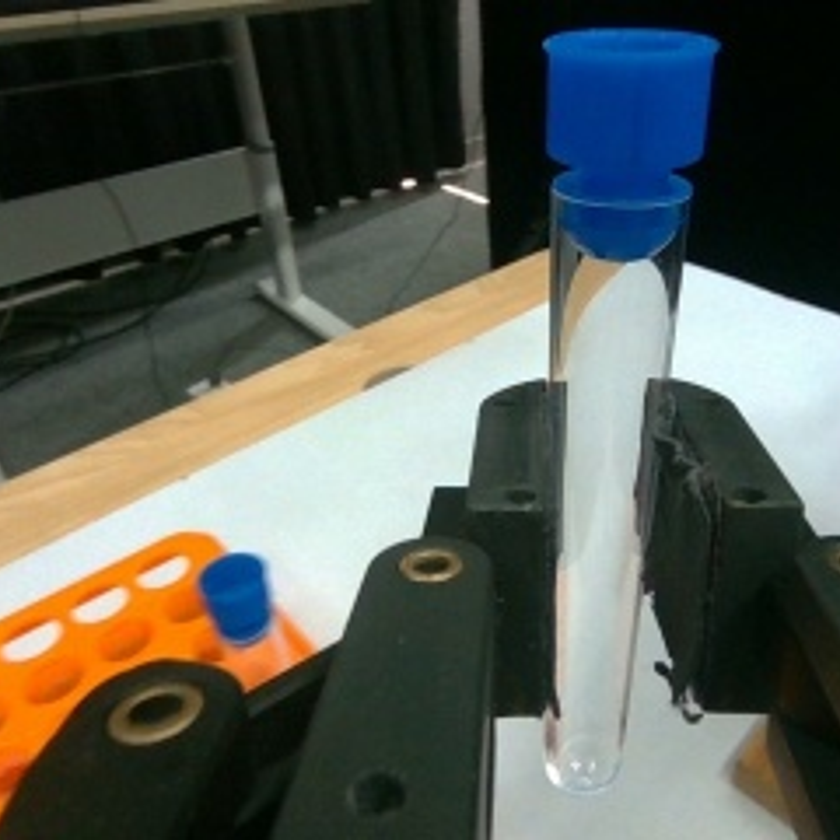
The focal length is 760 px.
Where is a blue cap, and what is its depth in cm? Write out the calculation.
Location: (232, 579)
Edge pixels: (228, 554), (243, 641)
Size in pixels = √((243 - 228)² + (641 - 554)²) = 88 px
Real size ≈ 2.1 cm
Distance = focal length · real size / size in pixels = 760 · 2.1 / 88 = 18.1 cm
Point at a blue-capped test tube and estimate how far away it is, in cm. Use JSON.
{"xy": [628, 75], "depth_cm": 5.8}
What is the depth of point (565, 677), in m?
0.096
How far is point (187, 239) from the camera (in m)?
2.091
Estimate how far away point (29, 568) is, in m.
0.341
